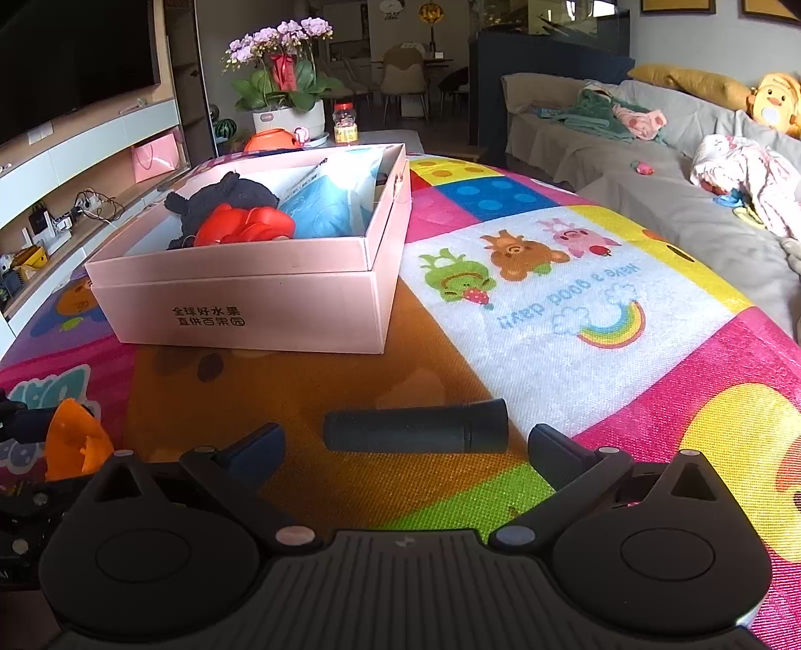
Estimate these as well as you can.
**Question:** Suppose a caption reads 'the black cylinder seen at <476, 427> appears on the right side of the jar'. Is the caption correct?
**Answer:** yes

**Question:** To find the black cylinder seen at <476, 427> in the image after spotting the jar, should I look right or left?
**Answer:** right

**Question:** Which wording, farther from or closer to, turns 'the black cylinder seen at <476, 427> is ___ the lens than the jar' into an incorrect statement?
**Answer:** farther from

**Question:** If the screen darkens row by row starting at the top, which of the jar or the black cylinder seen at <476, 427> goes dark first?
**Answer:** the jar

